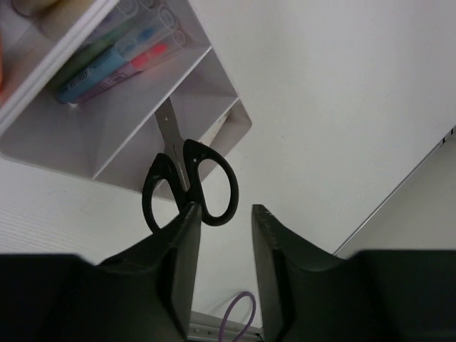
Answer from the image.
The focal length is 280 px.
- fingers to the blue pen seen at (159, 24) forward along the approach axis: 0.06 metres
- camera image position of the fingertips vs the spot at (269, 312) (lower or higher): higher
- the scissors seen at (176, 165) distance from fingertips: 0.06 metres
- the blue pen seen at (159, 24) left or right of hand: left
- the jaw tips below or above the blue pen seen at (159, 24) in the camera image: below
